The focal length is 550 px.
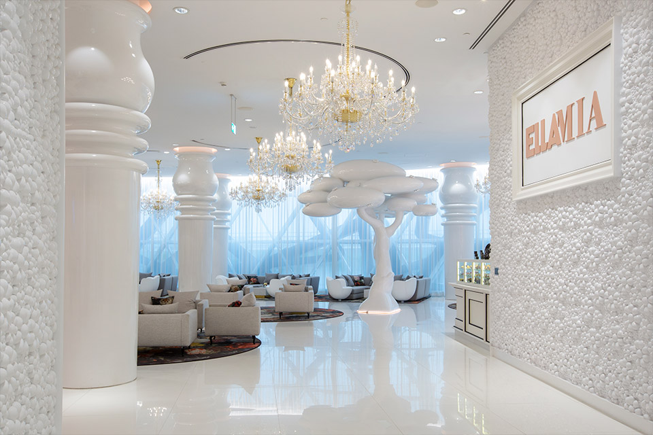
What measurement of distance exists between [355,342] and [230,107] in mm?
4957

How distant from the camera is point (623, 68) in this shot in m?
4.43

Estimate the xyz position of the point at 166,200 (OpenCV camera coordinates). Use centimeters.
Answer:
(-513, -55, 1769)

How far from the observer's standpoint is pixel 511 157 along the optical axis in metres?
6.77

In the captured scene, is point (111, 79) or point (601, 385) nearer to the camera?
point (601, 385)

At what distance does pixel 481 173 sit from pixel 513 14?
1243cm

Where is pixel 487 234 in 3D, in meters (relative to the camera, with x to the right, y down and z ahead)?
(5.24, 0.57, 18.02)

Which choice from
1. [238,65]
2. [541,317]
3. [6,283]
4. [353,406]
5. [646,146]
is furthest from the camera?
[238,65]

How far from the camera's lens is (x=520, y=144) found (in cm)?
640

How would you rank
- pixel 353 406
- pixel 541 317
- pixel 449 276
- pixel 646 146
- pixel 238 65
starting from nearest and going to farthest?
1. pixel 646 146
2. pixel 353 406
3. pixel 541 317
4. pixel 238 65
5. pixel 449 276

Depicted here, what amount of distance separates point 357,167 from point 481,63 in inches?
150

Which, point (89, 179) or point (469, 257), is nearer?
point (89, 179)

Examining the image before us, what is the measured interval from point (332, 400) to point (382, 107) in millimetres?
3226

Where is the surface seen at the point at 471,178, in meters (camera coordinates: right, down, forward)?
(4.45, -1.20, 16.92)

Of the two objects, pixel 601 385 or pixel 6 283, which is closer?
pixel 6 283

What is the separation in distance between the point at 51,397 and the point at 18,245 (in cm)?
97

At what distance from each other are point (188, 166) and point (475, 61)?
335 inches

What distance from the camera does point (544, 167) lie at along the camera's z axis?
5.75 meters

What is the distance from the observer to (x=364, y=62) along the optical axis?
311 inches

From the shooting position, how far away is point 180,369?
6504 millimetres

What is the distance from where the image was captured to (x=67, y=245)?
5613 mm

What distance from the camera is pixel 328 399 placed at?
16.9 feet

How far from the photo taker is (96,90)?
5.55 metres
